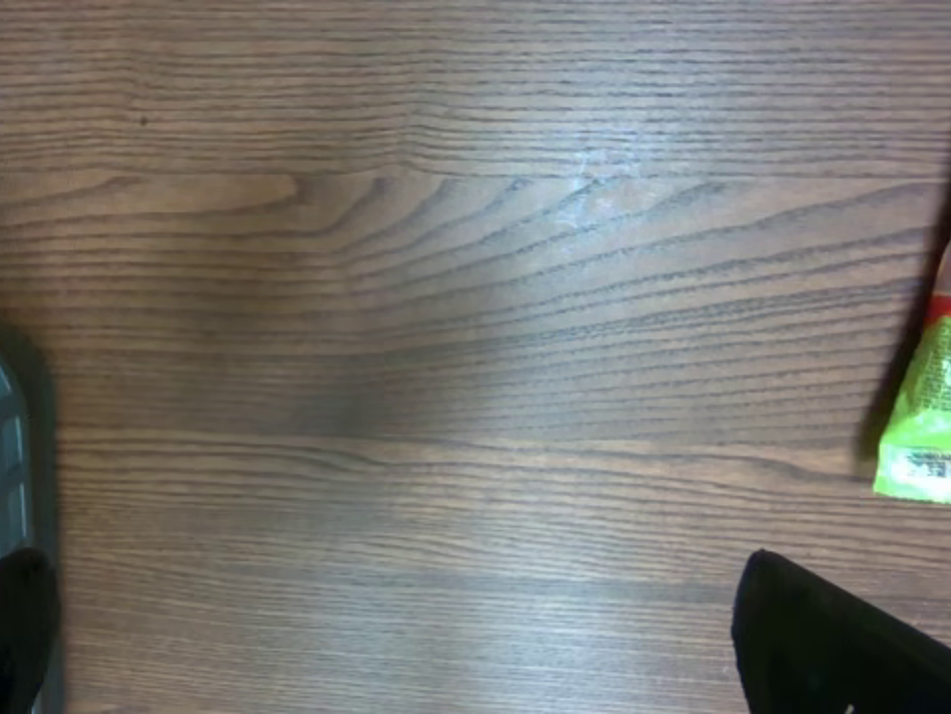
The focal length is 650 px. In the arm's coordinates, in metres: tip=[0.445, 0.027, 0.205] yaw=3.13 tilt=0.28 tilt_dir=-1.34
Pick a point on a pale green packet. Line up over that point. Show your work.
Pale green packet: pixel (950, 439)
Going straight down, the gripper lands at: (415, 349)
Offset right in the picture ≈ 0.226 m
Offset up in the picture ≈ -0.028 m
Picture right, in the arm's axes = (cos(yaw), sin(yaw)) = (cos(3.13), sin(3.13)) = (-1.000, 0.012)
Picture up, in the arm's axes = (-sin(yaw), cos(yaw)) = (-0.012, -1.000)
Move = offset right · picture right + offset up · picture up = 0.226 · (-1.000, 0.012) + (-0.028) · (-0.012, -1.000) = (-0.226, 0.031) m
Target = tip + move = (0.445, 0.027) + (-0.226, 0.031) = (0.219, 0.058) m
Distance to move = √((-0.226)² + 0.031²) = 0.228 m
Lined up already (within 0.02 m)? 0.228 ≥ 0.02, so no
